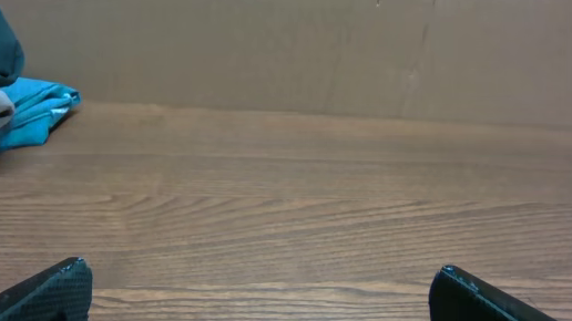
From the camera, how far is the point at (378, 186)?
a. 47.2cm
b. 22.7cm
a
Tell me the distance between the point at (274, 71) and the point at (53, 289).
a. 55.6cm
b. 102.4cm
a
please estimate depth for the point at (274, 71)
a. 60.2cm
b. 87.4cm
a
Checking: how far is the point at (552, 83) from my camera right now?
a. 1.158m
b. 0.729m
b
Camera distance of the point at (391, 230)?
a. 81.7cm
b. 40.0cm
b
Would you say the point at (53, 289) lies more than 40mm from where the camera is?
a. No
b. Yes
b
